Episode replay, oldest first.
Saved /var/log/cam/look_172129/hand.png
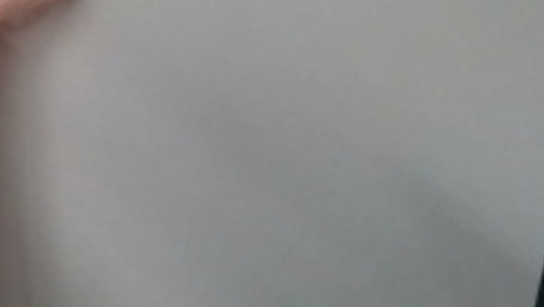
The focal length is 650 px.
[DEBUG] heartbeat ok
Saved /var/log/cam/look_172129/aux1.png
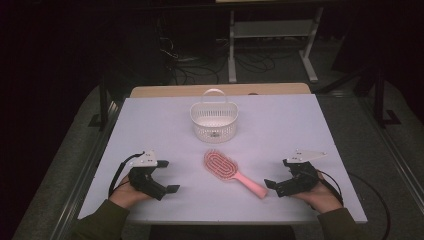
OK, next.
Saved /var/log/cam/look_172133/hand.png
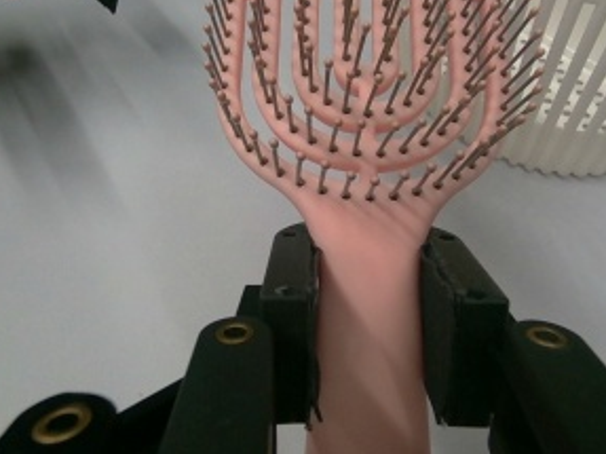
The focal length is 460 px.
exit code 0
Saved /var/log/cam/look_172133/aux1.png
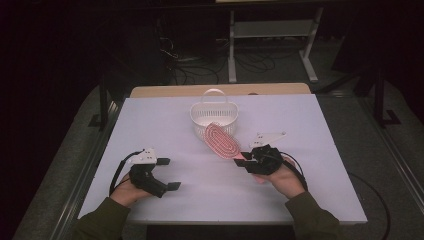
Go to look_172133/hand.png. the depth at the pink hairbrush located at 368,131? approx. 0.082 m
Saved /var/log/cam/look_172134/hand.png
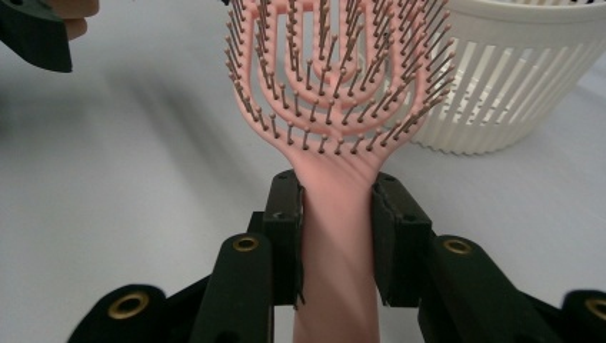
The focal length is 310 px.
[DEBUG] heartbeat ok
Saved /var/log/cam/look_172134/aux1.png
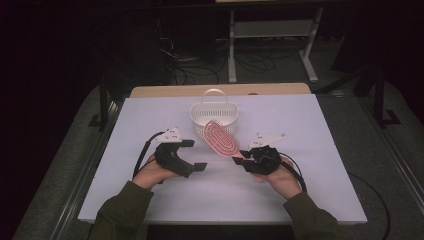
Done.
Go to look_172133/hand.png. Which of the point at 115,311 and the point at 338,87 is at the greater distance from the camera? the point at 115,311
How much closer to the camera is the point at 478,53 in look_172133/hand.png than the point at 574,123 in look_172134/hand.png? 0.137 m
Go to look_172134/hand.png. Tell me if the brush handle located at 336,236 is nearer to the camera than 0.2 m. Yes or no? yes
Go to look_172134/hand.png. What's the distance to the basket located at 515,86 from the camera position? approx. 0.162 m
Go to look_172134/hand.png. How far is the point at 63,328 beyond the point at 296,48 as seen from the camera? approx. 0.074 m
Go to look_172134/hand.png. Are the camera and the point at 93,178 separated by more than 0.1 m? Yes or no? yes
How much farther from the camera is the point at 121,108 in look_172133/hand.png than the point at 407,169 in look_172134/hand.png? 0.059 m
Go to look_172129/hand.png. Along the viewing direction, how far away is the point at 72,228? approx. 0.146 m
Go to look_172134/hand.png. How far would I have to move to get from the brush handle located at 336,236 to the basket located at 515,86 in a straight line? approx. 0.144 m
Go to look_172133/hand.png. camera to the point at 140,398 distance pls approx. 0.169 m
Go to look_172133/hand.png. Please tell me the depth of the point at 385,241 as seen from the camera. approx. 0.085 m
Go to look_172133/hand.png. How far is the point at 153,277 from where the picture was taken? approx. 0.198 m
